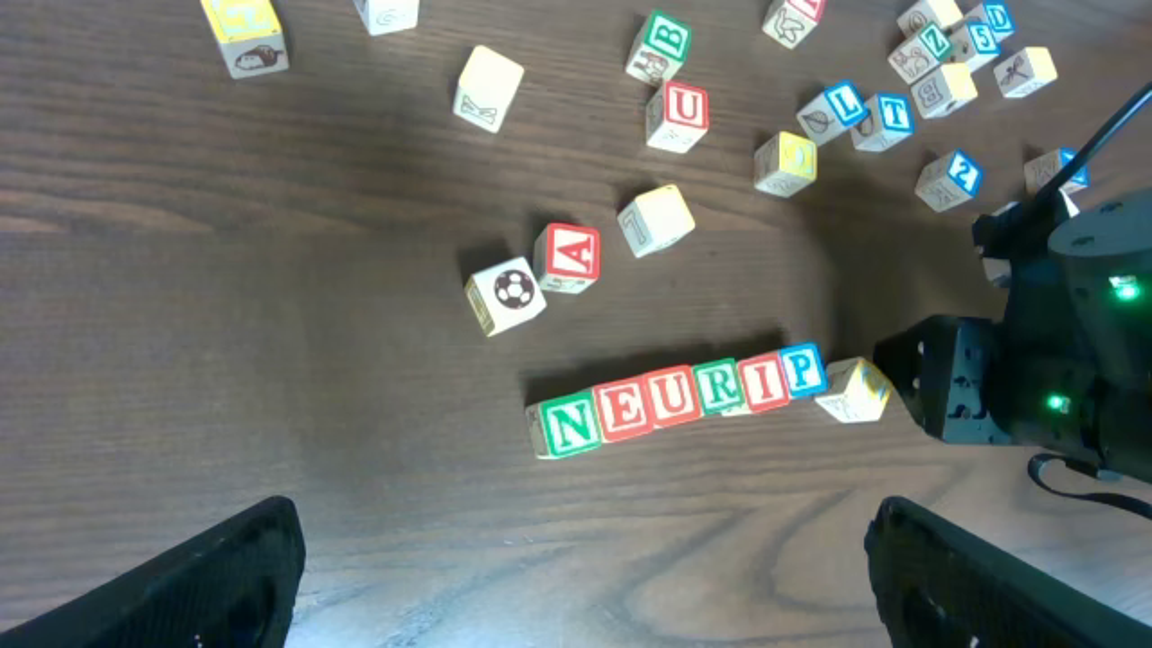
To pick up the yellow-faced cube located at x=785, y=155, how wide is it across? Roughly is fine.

4 cm

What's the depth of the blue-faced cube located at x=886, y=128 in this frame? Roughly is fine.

42 cm

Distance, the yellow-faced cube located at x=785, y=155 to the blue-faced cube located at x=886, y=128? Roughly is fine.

10 cm

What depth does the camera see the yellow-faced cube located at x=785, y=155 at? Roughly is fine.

38 cm

